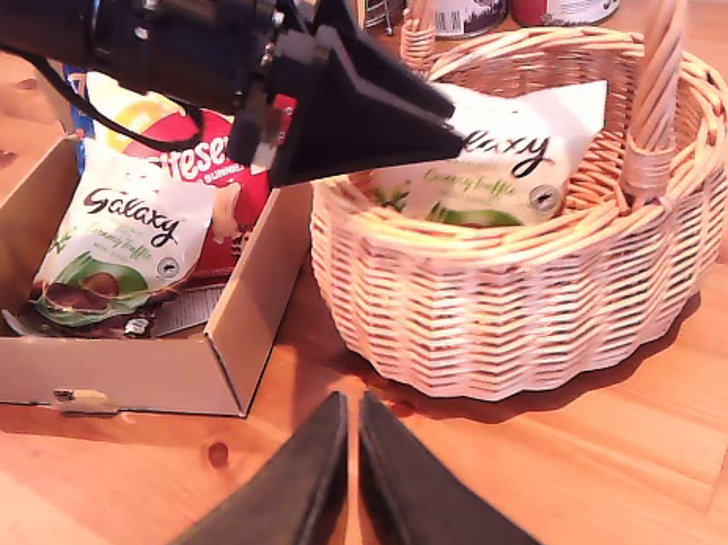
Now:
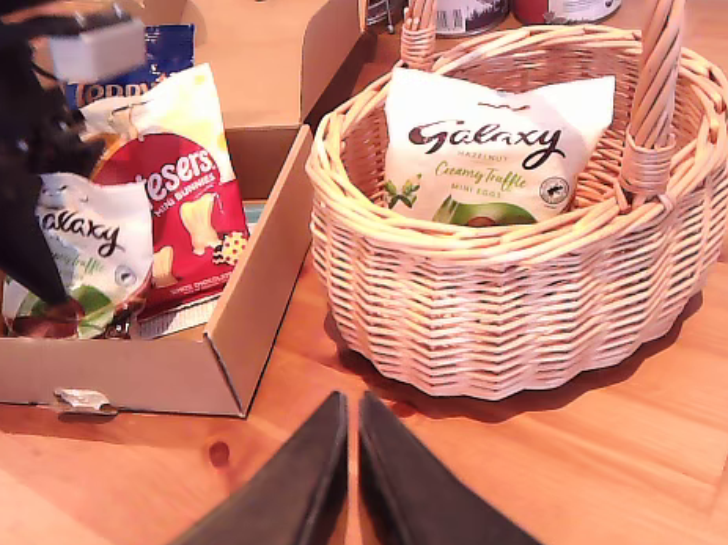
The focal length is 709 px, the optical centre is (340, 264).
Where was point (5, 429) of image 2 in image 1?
[5, 429]
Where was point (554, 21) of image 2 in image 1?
[552, 23]
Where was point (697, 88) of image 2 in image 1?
[695, 91]
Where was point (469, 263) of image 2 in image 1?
[469, 264]
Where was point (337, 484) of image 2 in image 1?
on the gripper
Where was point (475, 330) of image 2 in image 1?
[474, 331]
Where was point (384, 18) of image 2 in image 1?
[383, 20]
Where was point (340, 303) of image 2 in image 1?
[339, 304]
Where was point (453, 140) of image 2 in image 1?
moved
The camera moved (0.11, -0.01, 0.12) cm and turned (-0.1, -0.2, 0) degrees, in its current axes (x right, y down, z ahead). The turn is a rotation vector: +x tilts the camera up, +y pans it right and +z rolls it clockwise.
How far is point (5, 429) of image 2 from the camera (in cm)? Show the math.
In image 1: (5, 429)
Lens distortion: small
Without the rotation = (5, 429) rotated by (0.1, 0.2, 0) degrees = (8, 427)
Disparity in x = 8 - 5 = 3 px, too small to triangulate
Depth ~ 42.5 cm
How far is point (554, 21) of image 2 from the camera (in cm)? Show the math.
In image 1: (552, 23)
Lens distortion: small
Without the rotation = (552, 23) rotated by (0.1, 0.2, 0) degrees = (555, 21)
Disparity in x = 555 - 554 = 1 px, too small to triangulate
Depth ~ 65.1 cm
